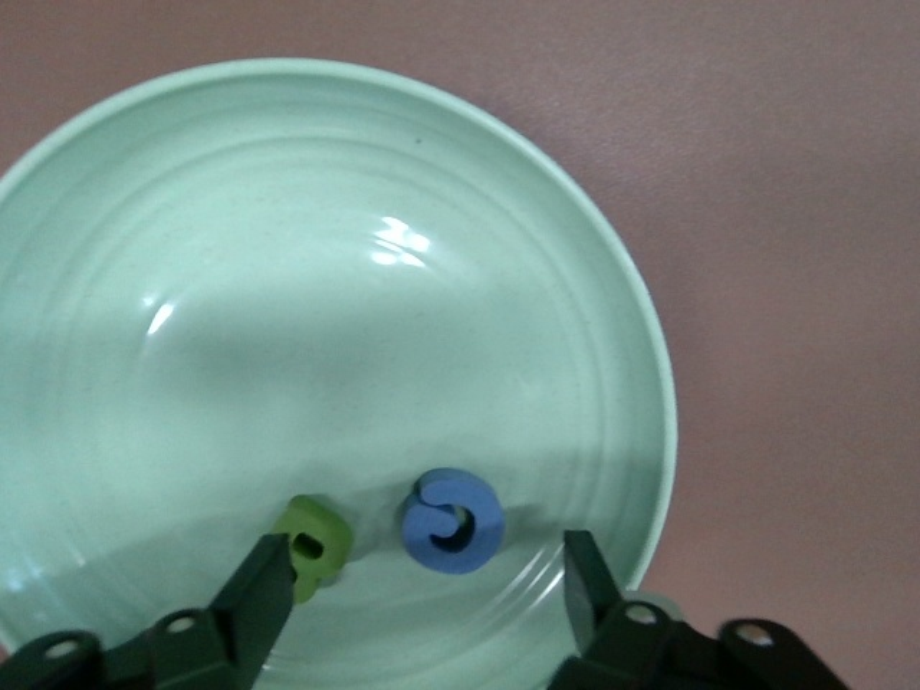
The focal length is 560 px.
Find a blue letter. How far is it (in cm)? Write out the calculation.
Location: (453, 523)
Opposite edges: (410, 494), (496, 551)
Size in the image = √((496 - 410)² + (551 - 494)²) = 103 px
Physical size ≈ 3.1 cm
Distance from the camera = focal length · physical size / size in the image = 560 · 3.1 / 103 = 16.9 cm
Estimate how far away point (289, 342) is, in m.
0.163
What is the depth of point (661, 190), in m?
0.162
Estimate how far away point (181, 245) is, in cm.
15.6
